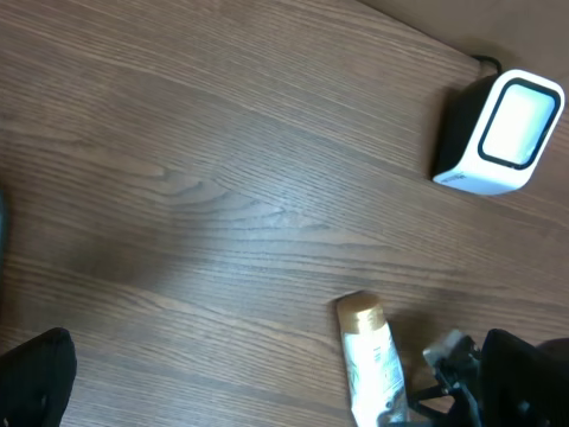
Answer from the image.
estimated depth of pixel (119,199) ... 37 centimetres
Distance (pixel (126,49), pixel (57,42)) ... 6 centimetres
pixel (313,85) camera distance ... 42 centimetres
